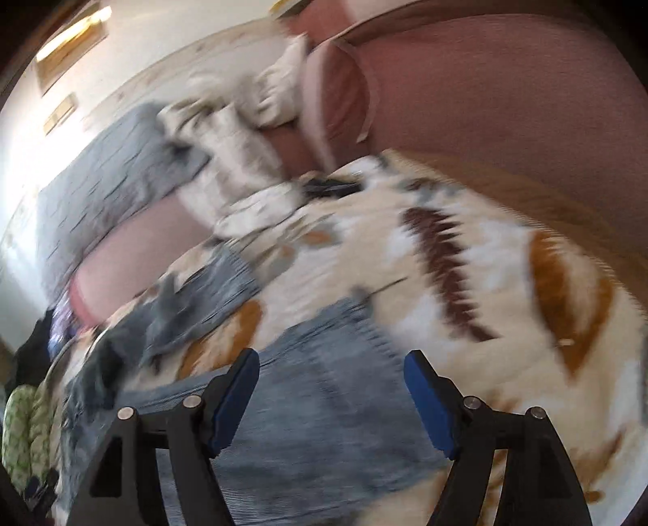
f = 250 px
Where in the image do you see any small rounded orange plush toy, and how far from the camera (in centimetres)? not found
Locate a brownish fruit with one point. not in the image
Find any blanket. Give the pixel, then the depth in centimetres. column 486, row 283, 20 centimeters
What's the distance from my viewpoint to the spot at column 126, row 348, in centimetres? No need to be exact. 26
